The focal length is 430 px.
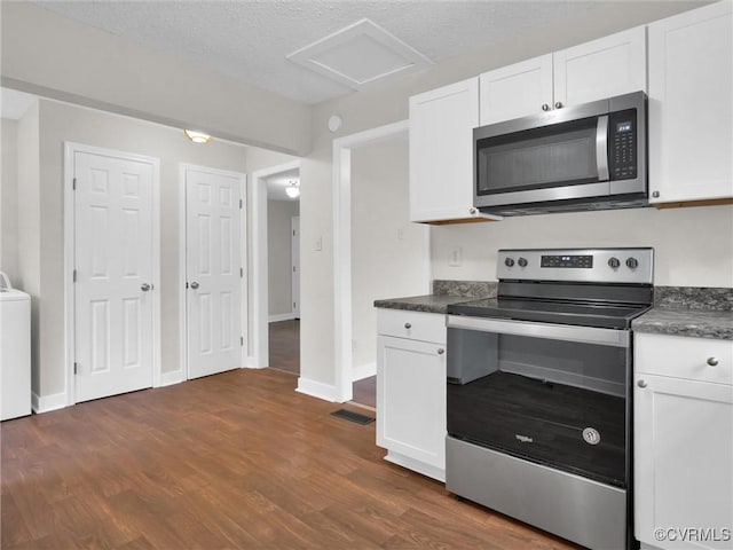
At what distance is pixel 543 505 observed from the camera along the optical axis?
6.01 feet

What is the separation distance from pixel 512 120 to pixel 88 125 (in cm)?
345

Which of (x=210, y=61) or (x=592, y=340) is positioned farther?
(x=210, y=61)

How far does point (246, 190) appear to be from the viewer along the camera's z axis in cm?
478

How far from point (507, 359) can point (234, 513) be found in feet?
4.77

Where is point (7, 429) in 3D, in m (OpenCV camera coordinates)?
(-2.55, 1.10, 3.08)

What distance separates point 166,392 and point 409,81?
3333mm

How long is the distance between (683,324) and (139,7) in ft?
9.48

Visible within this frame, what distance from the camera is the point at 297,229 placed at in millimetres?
8984

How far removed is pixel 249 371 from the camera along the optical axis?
464 cm

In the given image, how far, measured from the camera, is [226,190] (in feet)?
15.2

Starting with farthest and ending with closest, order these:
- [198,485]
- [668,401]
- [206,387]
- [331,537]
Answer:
1. [206,387]
2. [198,485]
3. [331,537]
4. [668,401]

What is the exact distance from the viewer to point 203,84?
2977 millimetres

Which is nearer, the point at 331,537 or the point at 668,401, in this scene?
the point at 668,401

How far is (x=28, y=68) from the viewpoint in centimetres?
224

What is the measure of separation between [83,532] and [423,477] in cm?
161

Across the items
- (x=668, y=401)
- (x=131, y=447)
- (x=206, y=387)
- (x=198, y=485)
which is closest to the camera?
(x=668, y=401)

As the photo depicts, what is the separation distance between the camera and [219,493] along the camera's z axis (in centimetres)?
220

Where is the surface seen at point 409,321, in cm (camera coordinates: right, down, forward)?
(23, 25, 232)

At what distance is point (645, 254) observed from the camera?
202 centimetres

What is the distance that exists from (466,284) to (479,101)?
1062 millimetres

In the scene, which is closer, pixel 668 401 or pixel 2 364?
pixel 668 401

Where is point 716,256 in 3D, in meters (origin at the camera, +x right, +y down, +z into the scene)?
(1.54, -0.08, 1.90)
